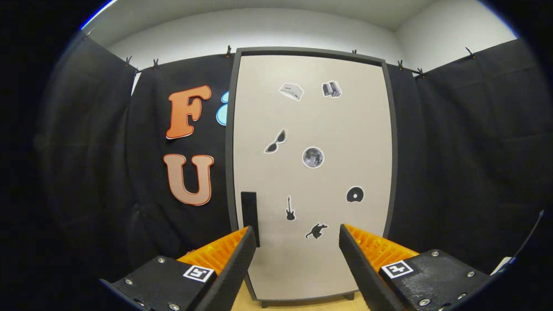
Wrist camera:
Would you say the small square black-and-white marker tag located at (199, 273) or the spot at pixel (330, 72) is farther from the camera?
the spot at pixel (330, 72)

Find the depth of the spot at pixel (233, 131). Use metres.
0.344 metres

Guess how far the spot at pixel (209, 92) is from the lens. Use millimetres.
922 millimetres

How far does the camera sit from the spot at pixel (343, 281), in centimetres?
34.2 centimetres

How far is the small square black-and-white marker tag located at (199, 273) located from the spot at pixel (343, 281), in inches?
18.5 inches

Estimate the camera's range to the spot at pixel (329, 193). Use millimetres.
340 millimetres

